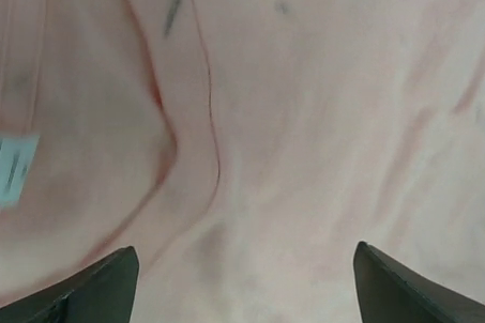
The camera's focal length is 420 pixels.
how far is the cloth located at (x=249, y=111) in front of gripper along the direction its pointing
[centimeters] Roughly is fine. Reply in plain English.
The along-axis distance from the fingertips to the cloth located at (x=249, y=111) works out to 6 centimeters.
